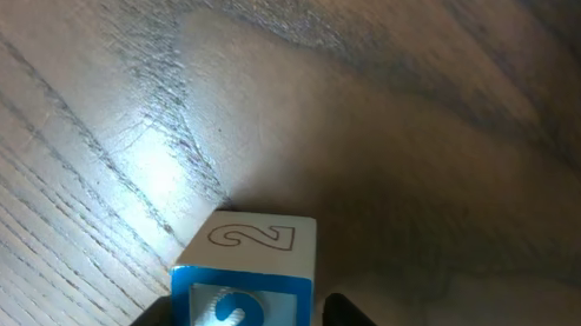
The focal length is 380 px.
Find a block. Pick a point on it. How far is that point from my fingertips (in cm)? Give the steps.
Where the fingertips would meet: at (245, 324), depth: about 9.5 cm
Block: at (243, 272), depth: about 7.7 cm
Ahead = object depth - fingertip depth = 7.7 - 9.5 = -1.8 cm
Right of the fingertips: about 0.0 cm
Down from the fingertips: about -1.7 cm
Distance = sqrt(ahead^2 + right^2 + down^2) = sqrt((-1.8)^2 + 0.0^2 + (-1.7)^2) = 2.5 cm
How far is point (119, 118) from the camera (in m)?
0.103
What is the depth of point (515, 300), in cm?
9.8
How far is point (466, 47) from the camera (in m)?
0.083
